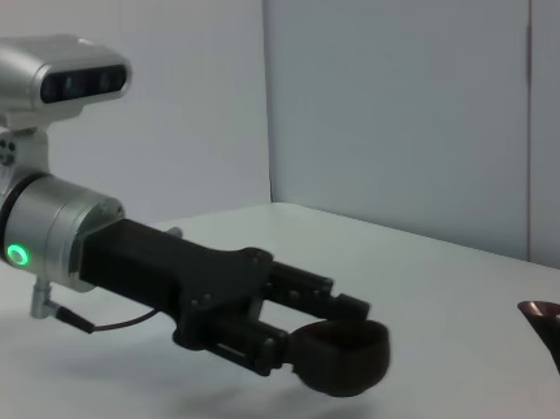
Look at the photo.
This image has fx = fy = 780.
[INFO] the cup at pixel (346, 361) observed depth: 36.4 cm.
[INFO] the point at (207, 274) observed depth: 39.5 cm.
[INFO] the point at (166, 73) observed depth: 89.1 cm.
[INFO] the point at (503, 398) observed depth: 43.9 cm.
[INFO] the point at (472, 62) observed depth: 71.8 cm.
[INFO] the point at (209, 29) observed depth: 91.1 cm.
